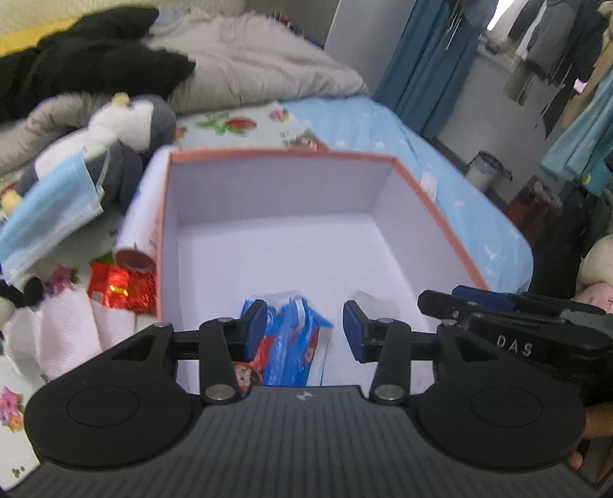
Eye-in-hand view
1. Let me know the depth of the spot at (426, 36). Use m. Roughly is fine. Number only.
1.6
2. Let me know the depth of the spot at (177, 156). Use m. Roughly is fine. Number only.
0.3
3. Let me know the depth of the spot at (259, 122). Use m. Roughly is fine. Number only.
0.6
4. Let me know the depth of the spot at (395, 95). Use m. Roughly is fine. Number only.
2.1
